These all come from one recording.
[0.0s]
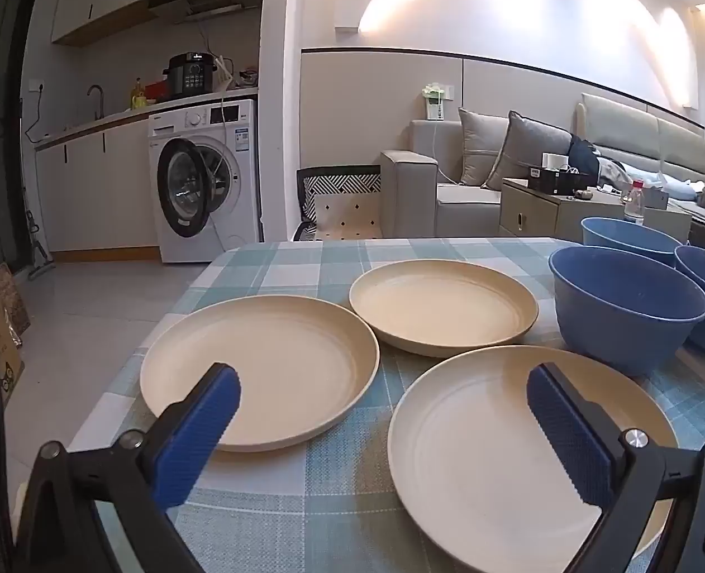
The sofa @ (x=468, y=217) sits 5 feet from the camera.
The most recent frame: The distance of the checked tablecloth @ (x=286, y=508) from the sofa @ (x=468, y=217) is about 5 feet.
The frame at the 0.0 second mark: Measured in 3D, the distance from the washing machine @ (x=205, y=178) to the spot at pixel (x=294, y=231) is 2 feet.
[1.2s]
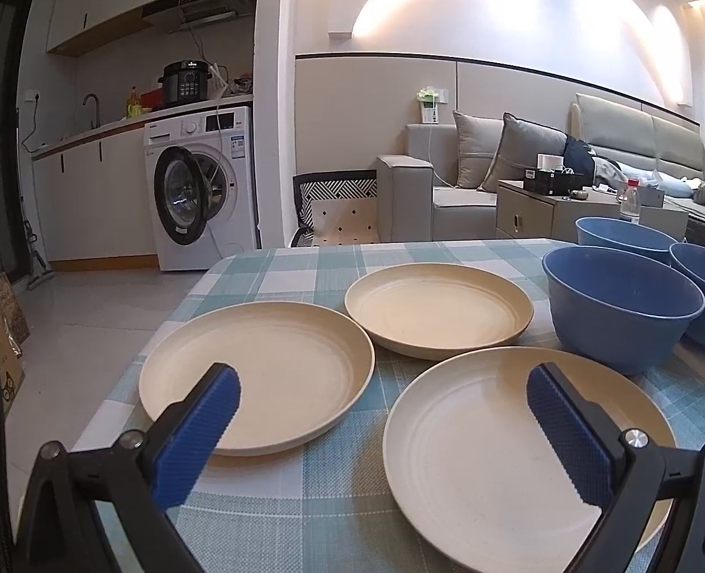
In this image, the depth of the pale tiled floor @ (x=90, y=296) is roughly 5 feet.
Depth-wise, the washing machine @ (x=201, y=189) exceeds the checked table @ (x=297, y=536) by 4 feet.
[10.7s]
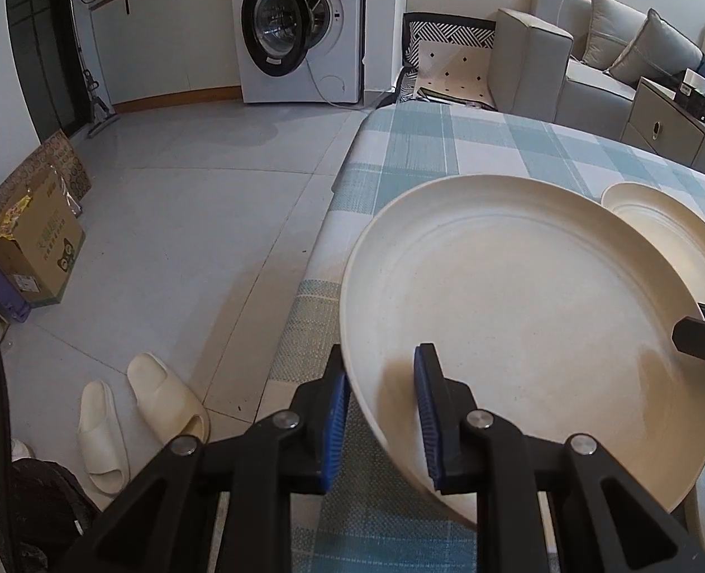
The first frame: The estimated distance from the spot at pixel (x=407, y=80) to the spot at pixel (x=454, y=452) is 7 feet.
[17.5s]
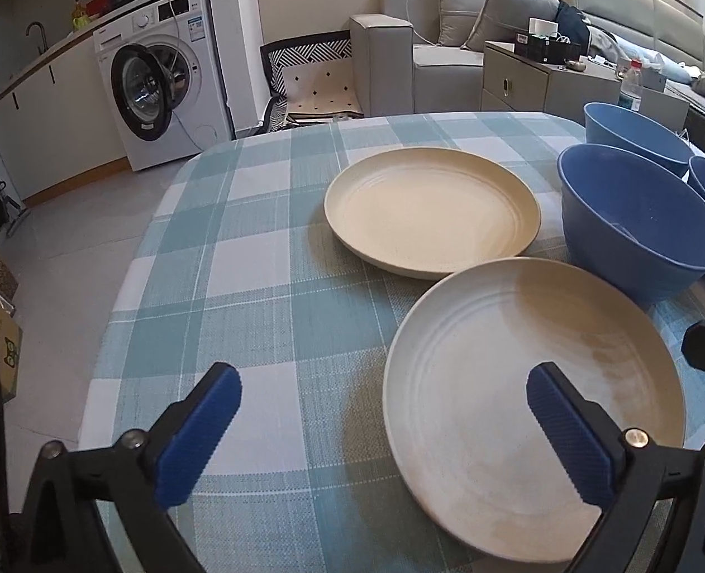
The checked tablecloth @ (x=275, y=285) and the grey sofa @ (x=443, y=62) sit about 4 feet from each other.
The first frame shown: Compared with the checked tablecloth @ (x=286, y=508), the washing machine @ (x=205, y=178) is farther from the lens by 4 feet.
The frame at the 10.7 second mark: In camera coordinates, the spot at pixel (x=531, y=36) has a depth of 3 feet.
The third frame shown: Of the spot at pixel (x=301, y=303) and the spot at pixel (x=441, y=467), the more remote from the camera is the spot at pixel (x=301, y=303).
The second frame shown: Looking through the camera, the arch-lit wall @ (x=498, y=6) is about 5 feet away.
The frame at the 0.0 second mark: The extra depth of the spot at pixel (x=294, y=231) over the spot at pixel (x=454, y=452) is 6 feet.
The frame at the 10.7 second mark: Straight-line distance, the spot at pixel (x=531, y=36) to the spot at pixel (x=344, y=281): 4 feet.
